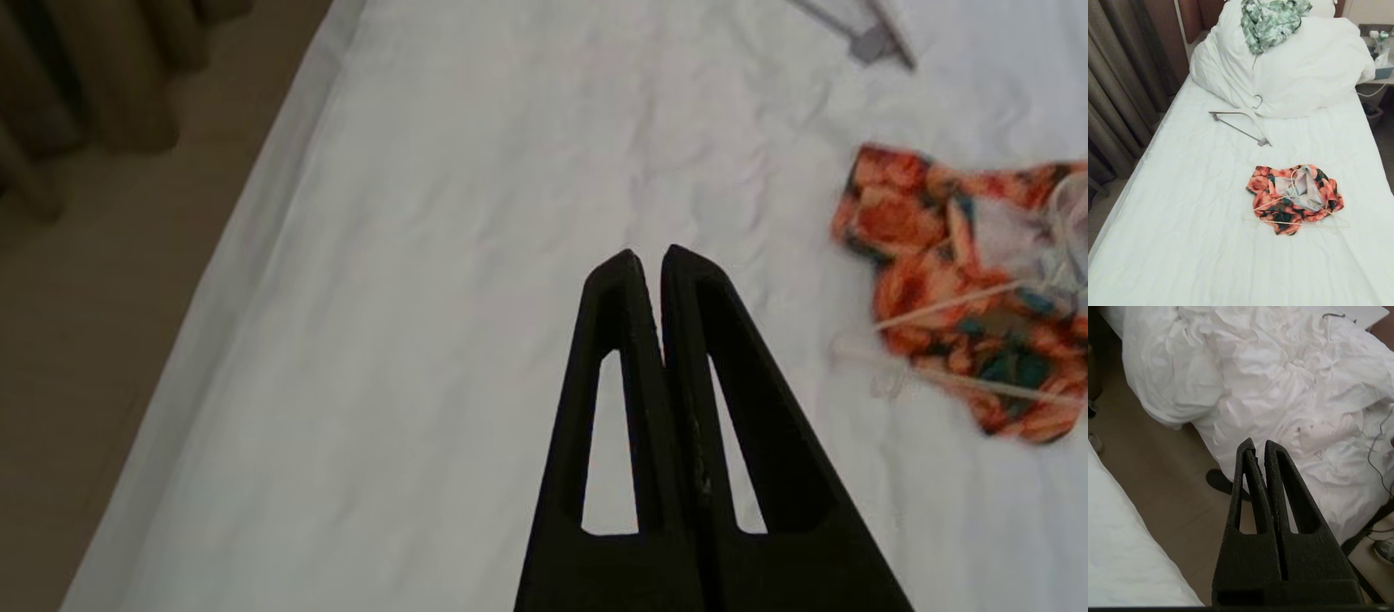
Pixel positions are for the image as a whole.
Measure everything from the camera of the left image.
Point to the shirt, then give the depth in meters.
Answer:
(1046, 279), 0.732 meters

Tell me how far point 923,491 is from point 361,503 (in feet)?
1.48

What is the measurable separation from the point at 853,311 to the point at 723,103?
0.890 ft

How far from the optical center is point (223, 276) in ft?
2.40

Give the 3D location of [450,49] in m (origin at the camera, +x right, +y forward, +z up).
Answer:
(-0.099, 0.898, 0.272)

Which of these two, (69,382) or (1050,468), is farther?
(69,382)

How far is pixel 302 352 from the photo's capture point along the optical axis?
69.2 cm

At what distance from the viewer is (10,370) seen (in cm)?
134.0

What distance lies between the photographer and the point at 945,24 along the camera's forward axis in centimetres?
98.9

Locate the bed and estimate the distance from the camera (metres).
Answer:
(474,227), 0.785 metres

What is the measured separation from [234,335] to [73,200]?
3.360ft

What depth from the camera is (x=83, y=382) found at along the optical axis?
4.388ft

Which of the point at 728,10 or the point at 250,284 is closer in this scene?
the point at 250,284

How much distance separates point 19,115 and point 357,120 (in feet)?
2.88

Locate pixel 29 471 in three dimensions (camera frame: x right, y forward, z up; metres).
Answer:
(-0.757, 1.261, -0.245)

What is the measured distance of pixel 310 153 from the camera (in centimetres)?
80.8

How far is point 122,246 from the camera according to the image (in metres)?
1.47

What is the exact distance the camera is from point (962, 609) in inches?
24.78

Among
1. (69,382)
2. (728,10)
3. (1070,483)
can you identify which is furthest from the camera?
(69,382)
